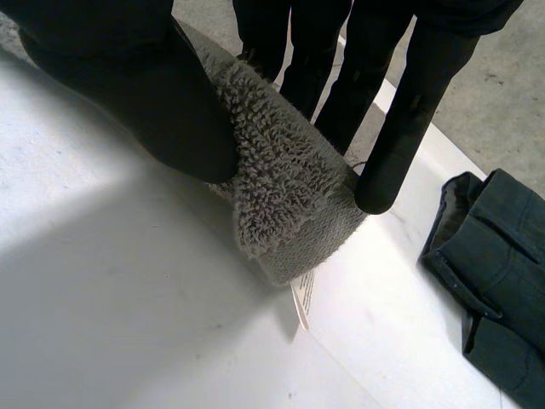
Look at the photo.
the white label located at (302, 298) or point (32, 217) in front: Point (32, 217).
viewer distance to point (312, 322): 17 centimetres.
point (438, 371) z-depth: 19 centimetres.
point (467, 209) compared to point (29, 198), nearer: Point (29, 198).
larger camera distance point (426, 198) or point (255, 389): Point (426, 198).
